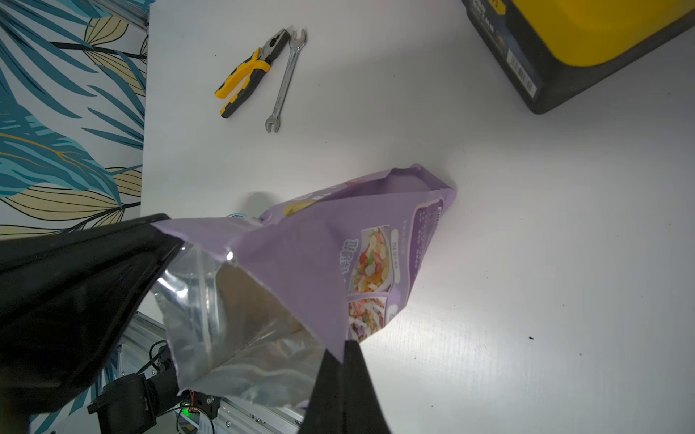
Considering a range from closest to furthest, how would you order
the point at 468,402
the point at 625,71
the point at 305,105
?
the point at 625,71 → the point at 468,402 → the point at 305,105

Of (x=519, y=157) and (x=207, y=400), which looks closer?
(x=519, y=157)

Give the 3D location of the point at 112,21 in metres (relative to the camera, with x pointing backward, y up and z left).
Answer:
(-0.604, 0.446, 0.569)

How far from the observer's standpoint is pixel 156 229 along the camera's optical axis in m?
0.111

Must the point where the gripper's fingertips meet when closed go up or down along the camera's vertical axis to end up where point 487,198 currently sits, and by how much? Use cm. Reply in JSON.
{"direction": "up", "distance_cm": 6.5}

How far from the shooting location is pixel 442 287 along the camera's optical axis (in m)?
0.276

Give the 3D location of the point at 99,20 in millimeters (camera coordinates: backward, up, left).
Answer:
(-583, 431, 582)

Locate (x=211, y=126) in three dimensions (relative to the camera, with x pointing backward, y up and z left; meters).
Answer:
(-0.474, 0.157, 0.253)

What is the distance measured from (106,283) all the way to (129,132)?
2.413 feet

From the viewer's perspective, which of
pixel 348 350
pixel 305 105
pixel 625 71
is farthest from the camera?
pixel 305 105

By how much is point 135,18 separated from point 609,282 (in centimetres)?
101.3

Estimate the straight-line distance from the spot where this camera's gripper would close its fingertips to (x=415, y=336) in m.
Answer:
0.230

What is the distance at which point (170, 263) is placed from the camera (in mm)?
120

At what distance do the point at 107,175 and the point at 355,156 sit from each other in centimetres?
66.3

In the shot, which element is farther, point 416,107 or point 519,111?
point 416,107

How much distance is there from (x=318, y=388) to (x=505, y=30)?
266 millimetres

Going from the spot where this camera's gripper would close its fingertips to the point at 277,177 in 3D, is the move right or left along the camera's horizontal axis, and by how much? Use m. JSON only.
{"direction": "left", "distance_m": 0.103}

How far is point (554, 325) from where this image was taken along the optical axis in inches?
9.05

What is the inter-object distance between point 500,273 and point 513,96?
0.169 metres

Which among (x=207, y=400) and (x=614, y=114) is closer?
(x=614, y=114)

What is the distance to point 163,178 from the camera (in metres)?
0.553

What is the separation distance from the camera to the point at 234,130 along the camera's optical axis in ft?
1.454

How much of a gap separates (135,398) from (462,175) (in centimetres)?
56.9

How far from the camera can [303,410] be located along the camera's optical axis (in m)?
0.369

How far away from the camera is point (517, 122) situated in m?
0.245

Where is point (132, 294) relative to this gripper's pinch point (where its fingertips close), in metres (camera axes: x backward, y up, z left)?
(-0.021, 0.015, 0.100)

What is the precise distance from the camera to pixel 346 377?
7.3cm
